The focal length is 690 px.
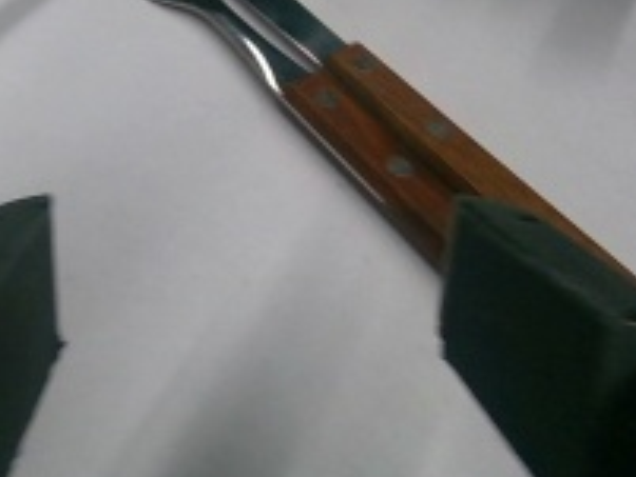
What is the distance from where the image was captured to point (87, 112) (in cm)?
16.8

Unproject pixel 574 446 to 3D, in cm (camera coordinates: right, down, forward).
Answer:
(2.5, 2.1, 7.7)

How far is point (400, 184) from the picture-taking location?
0.167m

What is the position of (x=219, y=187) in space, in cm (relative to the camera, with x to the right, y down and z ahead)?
(-2.4, -1.2, 16.6)

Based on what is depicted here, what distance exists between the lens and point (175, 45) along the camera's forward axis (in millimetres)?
188

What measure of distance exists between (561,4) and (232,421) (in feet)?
0.586

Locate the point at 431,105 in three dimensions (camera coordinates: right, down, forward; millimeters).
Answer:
(28, -34, 182)

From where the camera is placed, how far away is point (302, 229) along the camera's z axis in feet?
0.541

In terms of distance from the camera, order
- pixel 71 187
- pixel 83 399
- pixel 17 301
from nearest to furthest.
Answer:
pixel 17 301 → pixel 83 399 → pixel 71 187

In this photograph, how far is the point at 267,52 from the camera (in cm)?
18.7

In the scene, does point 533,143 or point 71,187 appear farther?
point 533,143

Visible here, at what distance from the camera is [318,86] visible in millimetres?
179

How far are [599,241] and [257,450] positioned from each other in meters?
0.102

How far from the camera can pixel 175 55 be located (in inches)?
7.31

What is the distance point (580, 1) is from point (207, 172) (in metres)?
0.147

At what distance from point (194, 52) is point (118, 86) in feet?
0.084

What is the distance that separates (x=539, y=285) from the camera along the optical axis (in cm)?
8.1

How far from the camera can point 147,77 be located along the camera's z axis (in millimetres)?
179

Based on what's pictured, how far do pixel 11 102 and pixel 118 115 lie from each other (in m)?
0.028

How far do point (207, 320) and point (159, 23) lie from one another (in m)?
0.094

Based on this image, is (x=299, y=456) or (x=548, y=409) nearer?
(x=548, y=409)

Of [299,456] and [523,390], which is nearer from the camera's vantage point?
[523,390]

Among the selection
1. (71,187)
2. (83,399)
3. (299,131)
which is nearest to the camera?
(83,399)
